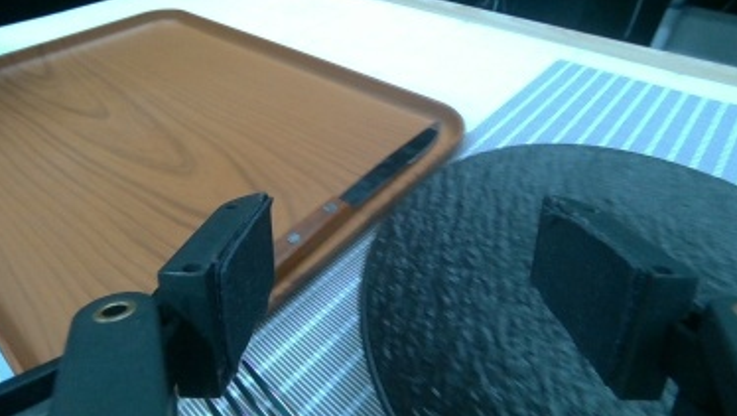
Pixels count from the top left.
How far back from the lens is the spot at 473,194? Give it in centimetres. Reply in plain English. The spot at 473,194 lies at roughly 21.7 centimetres from the camera.
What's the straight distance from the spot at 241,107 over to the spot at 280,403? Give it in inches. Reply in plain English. Taking depth into account, the spot at 241,107 and the spot at 280,403 are 8.8 inches apart.
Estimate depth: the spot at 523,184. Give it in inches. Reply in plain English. Along the camera's viewing axis, the spot at 523,184 is 8.8 inches out.
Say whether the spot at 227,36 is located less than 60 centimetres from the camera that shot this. yes
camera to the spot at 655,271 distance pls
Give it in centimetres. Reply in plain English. The distance from the camera to the spot at 655,271 is 7.1 centimetres.
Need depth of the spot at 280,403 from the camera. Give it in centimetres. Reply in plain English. The spot at 280,403 lies at roughly 15.8 centimetres from the camera.
